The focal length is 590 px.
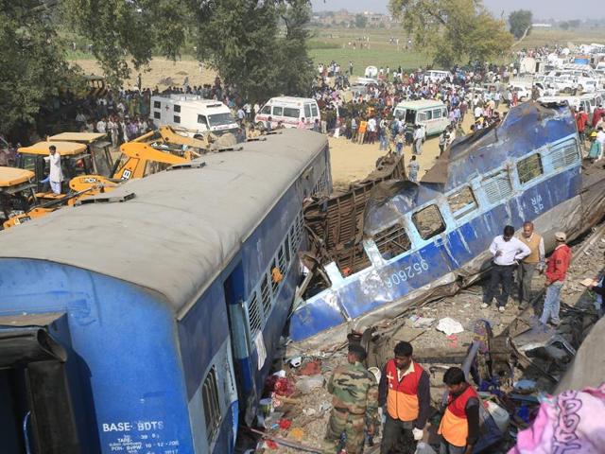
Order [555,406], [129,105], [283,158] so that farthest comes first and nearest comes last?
[129,105] → [283,158] → [555,406]

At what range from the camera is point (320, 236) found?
1113 cm

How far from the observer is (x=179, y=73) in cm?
5309

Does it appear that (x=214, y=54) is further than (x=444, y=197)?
Yes

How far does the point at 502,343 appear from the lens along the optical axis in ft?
25.8

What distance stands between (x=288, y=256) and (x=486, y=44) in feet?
162

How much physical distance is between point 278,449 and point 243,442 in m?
0.45

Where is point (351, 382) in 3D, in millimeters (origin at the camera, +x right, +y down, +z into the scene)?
(486, 1553, 5887)

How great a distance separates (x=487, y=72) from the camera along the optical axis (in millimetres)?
58156

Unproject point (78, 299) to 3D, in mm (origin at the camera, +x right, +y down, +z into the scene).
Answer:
(-1696, 549, 4473)

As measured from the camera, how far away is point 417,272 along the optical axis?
399 inches

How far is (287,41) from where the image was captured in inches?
1425

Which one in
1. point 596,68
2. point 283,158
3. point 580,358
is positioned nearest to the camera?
point 580,358

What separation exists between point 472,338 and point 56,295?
7.10 metres

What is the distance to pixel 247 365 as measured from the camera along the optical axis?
666cm

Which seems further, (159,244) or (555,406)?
(159,244)

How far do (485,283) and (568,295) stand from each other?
1.50m

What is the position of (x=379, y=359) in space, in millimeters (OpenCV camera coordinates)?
(1094, 1885, 8367)

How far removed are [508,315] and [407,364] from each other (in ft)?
17.3

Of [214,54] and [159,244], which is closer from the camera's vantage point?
[159,244]

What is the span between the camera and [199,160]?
1024 centimetres

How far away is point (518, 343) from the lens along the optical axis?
338 inches

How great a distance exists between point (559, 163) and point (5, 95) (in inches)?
792
